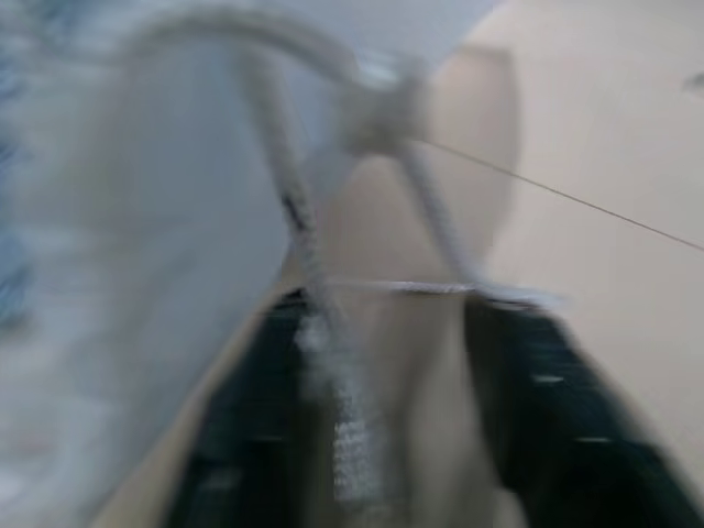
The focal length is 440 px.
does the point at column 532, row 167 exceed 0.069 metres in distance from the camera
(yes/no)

yes

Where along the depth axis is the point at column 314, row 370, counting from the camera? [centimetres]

The point at column 314, row 370 sits about 7.4 centimetres away.

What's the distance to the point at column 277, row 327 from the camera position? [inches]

The camera is 2.9 inches from the point at column 277, row 327.

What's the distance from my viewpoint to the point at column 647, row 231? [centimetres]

I'd estimate 14.0 centimetres.

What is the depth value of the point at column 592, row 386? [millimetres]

That's 64 millimetres.

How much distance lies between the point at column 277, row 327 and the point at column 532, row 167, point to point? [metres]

Somewhere around 0.127 metres.

